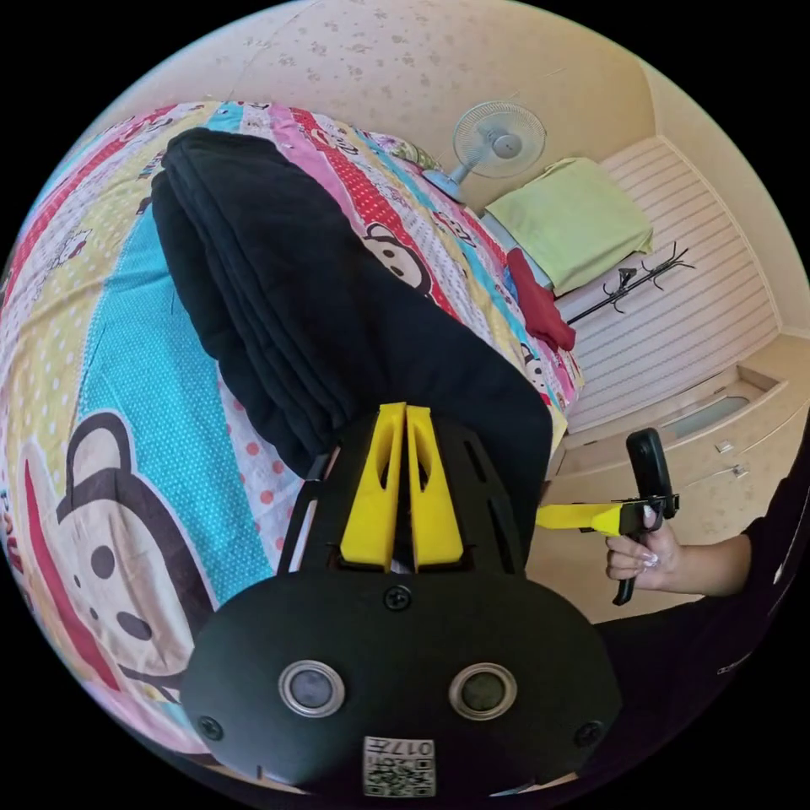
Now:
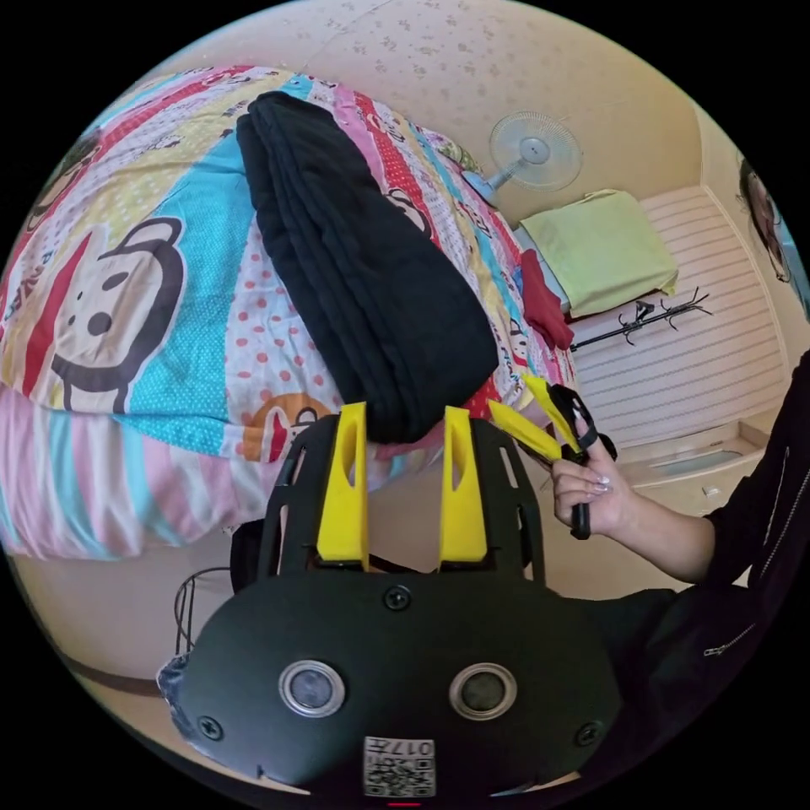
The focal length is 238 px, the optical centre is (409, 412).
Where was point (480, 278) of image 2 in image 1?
[485, 311]
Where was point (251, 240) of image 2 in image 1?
[232, 416]
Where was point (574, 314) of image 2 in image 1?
[558, 292]
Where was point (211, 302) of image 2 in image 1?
[237, 548]
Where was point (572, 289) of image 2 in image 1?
[552, 269]
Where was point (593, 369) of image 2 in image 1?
[586, 342]
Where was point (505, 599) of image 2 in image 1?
on the gripper
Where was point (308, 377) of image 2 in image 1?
hidden
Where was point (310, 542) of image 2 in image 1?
on the gripper
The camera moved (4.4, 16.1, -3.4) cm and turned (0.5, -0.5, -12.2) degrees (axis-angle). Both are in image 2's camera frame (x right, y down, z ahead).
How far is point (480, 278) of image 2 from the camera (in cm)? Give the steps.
Same point in image 1: (485, 311)
Lens distortion: too large to triangulate
Estimated depth ≈ 56.2 cm
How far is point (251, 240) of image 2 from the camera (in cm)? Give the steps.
Same point in image 1: (232, 416)
Lens distortion: too large to triangulate
Estimated depth ≈ 18.0 cm
